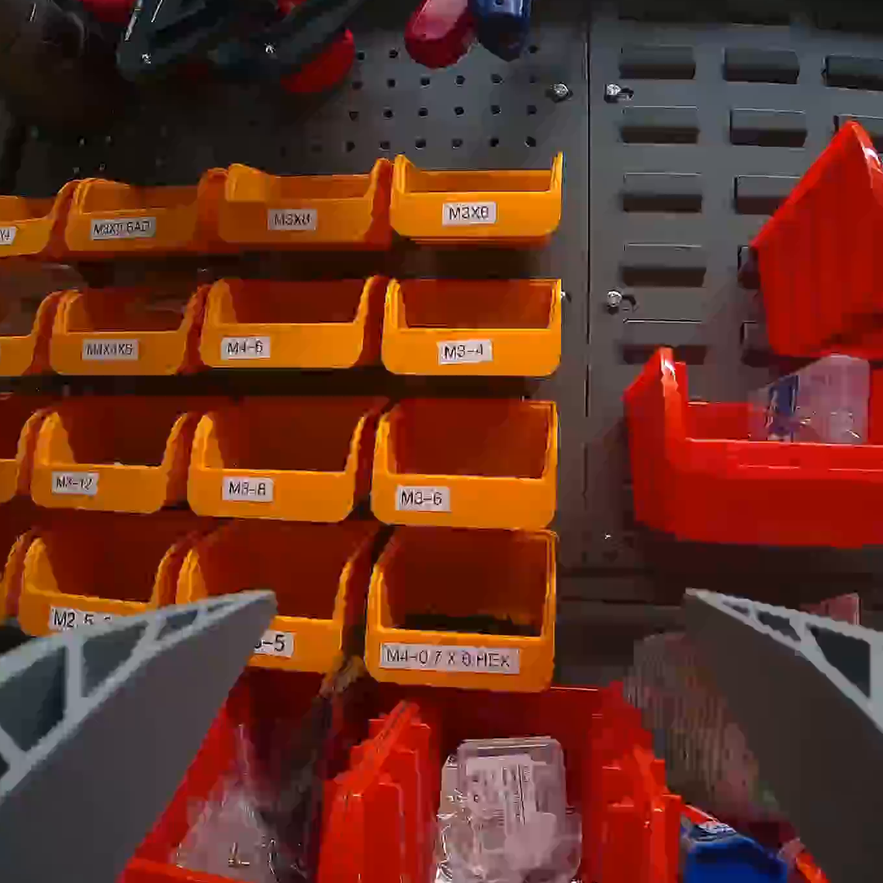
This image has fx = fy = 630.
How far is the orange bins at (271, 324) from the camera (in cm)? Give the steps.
Actual size ≈ 9.7 cm
Edge pixels: (202, 326), (378, 322)
Apparent size = √((378 − 202)² + (326 − 322)²) = 176 px
Depth = focal length × actual size / apparent size = 630 × 9.7 / 176 = 34.7 cm
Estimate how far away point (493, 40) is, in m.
0.319
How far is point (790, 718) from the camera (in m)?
0.080
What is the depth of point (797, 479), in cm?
21.6
